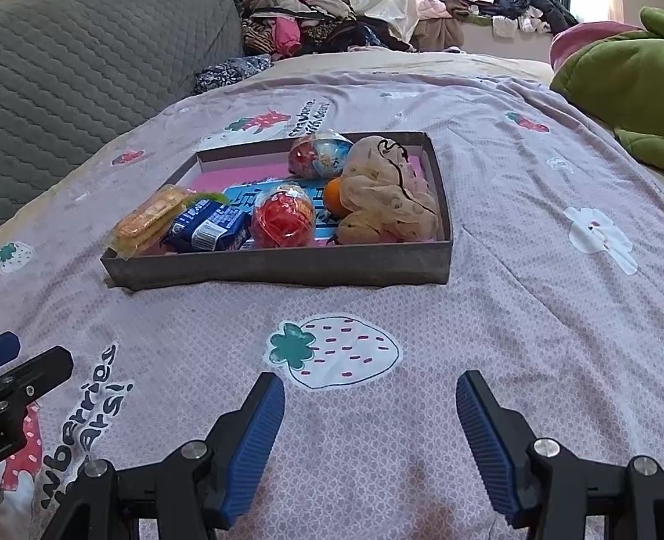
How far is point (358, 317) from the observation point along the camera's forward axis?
22.1cm

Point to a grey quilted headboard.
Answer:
(40, 72)

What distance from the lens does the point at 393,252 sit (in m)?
0.232

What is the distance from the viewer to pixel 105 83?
0.774 m

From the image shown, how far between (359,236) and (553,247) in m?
0.158

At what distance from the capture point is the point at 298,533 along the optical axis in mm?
119

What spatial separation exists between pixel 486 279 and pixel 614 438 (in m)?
0.139

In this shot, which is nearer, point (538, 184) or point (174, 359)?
point (174, 359)

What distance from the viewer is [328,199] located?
309 mm

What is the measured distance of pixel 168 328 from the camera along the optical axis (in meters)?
0.236

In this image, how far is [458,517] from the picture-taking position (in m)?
0.116

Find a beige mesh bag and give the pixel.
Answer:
(388, 194)

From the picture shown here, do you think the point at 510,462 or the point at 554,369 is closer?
the point at 510,462

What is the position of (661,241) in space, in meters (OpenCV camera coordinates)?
(0.310, -0.032, 0.230)

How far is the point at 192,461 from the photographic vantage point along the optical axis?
7.1 centimetres

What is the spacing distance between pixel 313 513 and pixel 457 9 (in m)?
2.873

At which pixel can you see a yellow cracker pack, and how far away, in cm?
[150,220], 28.4 cm

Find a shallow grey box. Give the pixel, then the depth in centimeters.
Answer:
(284, 267), 25.0 centimeters

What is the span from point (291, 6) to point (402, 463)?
2.063m

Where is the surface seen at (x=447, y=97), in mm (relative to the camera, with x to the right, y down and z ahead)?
(207, -326, 587)

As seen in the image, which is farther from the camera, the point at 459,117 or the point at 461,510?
the point at 459,117

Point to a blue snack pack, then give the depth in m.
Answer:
[208, 229], 0.275 m
